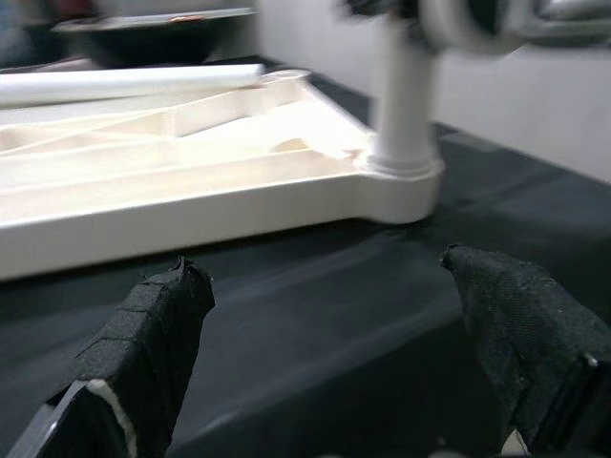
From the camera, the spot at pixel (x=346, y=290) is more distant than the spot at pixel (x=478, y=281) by 143 millimeters.
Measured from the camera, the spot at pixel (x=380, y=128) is 267 millimeters away.
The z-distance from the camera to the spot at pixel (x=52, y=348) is 199 millimeters.
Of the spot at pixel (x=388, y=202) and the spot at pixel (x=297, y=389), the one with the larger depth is the spot at pixel (x=388, y=202).
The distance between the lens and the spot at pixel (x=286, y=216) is 273 millimeters.
